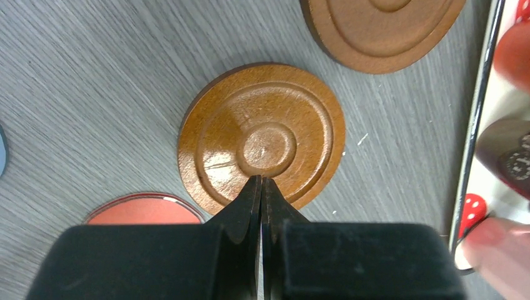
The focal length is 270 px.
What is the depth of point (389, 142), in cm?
21.2
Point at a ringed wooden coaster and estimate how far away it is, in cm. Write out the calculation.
Location: (262, 128)
Endpoints: (178, 142), (344, 131)
Size in pixels = sqrt((344 - 178)^2 + (142 - 131)^2) = 166 px
Real size ≈ 10.5 cm
Distance = focal length * real size / size in pixels = 270 * 10.5 / 166 = 17.1 cm
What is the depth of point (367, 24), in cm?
15.4
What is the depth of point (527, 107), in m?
0.24
